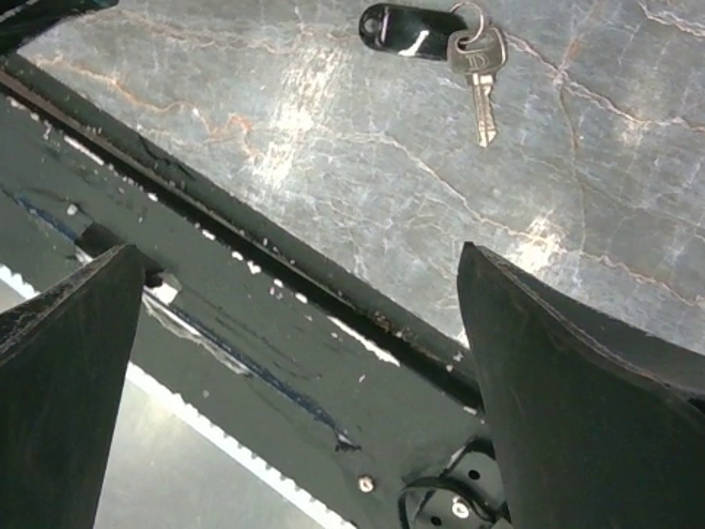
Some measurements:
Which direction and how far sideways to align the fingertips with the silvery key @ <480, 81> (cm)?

Right 8.1 cm.

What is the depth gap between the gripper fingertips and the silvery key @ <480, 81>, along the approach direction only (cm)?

13.3 cm.

